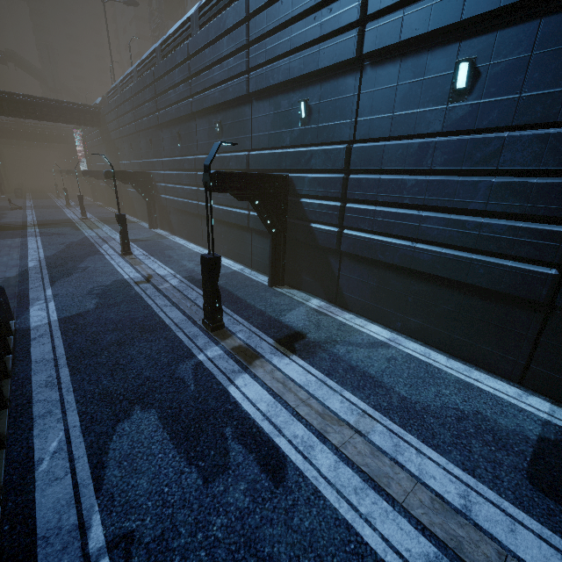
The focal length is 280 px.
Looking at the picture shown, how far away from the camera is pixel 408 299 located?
901cm

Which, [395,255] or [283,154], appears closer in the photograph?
[395,255]

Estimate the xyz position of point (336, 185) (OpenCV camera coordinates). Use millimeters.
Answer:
(1987, -3396, 10016)

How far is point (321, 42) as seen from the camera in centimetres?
946

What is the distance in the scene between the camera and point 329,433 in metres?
5.61

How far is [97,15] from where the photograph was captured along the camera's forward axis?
75.2 m

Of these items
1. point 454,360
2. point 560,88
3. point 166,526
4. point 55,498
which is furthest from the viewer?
point 454,360

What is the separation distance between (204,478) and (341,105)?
10921 mm

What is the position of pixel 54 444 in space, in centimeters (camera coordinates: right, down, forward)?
(-417, 302, 518)

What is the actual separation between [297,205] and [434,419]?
873cm

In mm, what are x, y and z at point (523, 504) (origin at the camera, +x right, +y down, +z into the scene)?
(3885, 3576, 4496)

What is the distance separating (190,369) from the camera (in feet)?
24.1

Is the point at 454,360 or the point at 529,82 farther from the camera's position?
the point at 454,360

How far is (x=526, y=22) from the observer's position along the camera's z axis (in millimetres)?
5863

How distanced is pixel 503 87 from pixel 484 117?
61cm

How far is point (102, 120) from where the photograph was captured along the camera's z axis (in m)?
34.5

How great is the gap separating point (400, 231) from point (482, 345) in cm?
386

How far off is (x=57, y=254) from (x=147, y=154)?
1279cm

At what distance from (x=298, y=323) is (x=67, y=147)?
81.4 meters

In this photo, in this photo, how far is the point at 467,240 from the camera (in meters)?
7.25

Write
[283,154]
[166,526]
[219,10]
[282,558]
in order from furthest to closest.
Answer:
1. [219,10]
2. [283,154]
3. [166,526]
4. [282,558]

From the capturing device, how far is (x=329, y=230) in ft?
34.9

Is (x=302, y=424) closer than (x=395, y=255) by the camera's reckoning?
Yes
